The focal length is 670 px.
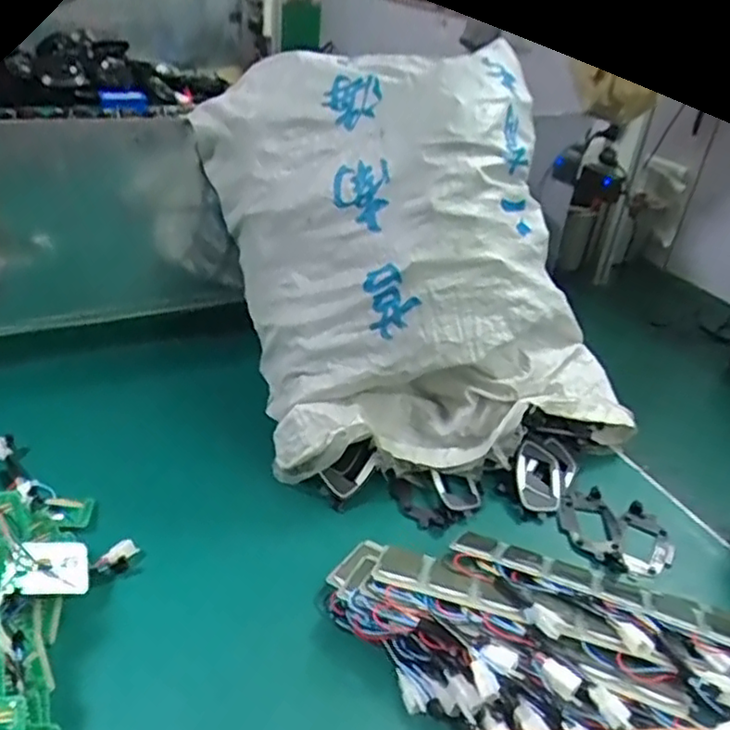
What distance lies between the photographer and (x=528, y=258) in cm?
82.5

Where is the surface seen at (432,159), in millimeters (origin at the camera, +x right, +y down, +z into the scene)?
(76, -231, 750)

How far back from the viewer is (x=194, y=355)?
0.992 metres

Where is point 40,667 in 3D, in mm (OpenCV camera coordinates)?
(-278, 259, 570)

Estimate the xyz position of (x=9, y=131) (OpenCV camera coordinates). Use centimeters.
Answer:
(-61.8, -40.7, 115.7)

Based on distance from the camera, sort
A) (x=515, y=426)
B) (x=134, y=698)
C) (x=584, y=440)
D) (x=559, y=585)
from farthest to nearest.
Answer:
1. (x=584, y=440)
2. (x=515, y=426)
3. (x=559, y=585)
4. (x=134, y=698)

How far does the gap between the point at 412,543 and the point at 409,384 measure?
198 mm

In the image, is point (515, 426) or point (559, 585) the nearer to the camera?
point (559, 585)

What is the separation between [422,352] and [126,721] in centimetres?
46.6

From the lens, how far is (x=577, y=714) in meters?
0.556

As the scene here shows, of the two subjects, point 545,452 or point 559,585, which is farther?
point 545,452

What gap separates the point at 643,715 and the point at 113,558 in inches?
20.10

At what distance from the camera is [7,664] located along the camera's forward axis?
0.528 metres

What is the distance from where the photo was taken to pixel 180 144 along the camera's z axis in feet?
3.084

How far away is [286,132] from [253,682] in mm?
611

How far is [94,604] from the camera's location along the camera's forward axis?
64.2 centimetres

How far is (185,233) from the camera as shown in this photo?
1.162 m

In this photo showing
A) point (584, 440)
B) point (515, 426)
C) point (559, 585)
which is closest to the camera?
point (559, 585)

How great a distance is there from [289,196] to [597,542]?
21.57 inches

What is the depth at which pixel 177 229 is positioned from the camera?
1.168m

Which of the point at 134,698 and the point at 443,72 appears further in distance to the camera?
the point at 443,72

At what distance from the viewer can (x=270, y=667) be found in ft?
2.048

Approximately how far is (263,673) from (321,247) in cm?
46.0
